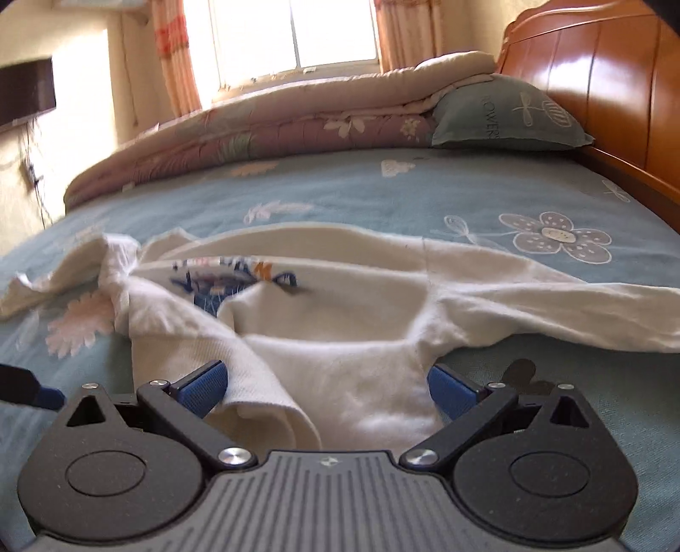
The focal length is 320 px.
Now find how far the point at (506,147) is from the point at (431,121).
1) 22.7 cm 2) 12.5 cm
1
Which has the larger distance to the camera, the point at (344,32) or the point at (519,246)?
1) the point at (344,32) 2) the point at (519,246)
1
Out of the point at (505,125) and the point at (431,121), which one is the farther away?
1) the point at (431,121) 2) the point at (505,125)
1
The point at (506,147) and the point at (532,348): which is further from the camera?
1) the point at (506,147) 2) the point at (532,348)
1
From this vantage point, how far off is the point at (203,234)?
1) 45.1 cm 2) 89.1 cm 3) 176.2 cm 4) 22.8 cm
1
